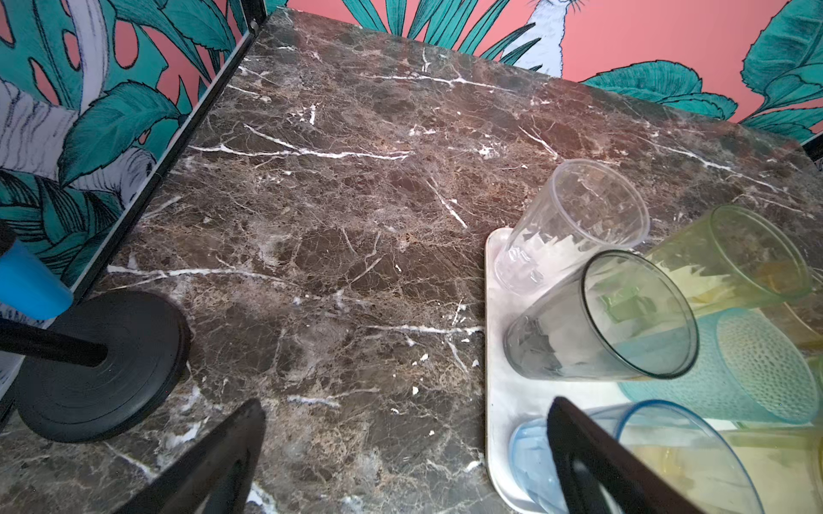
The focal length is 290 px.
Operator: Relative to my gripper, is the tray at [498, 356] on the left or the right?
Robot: right
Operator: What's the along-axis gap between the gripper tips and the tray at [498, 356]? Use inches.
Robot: 6.5
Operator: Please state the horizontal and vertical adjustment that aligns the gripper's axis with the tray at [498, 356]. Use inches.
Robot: right 4.0, down 5.8
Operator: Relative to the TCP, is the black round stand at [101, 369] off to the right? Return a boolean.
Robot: false
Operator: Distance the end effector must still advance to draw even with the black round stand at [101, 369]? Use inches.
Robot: 4.2
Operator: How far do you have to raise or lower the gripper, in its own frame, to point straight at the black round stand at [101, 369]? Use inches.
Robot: down 3.9
